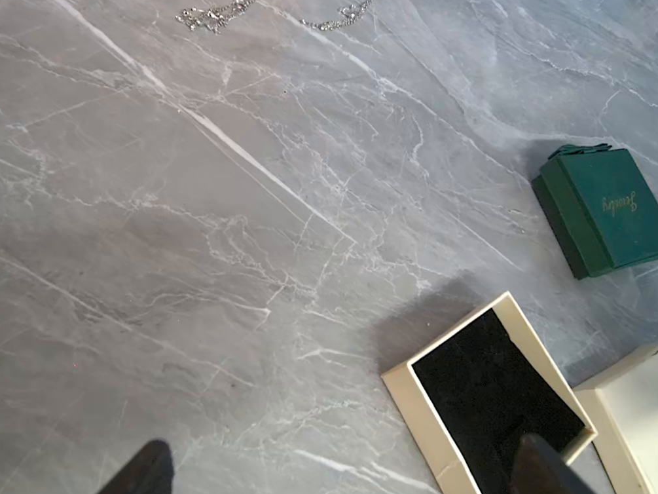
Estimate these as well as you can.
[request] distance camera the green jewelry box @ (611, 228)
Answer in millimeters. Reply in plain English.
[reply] From where the picture was taken, the green jewelry box is about 315 mm away.
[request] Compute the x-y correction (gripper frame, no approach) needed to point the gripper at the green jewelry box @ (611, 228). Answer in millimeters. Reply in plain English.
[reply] To center the green jewelry box @ (611, 228) on the tool axis, the gripper moves 189 mm to the right and 64 mm down.
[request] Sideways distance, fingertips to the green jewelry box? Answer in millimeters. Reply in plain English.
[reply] The left-right offset of the green jewelry box with respect to the end effector is 189 mm to the right.
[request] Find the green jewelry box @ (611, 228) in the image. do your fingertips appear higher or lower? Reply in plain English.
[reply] In the image, the fingertips appear lower than the green jewelry box @ (611, 228).
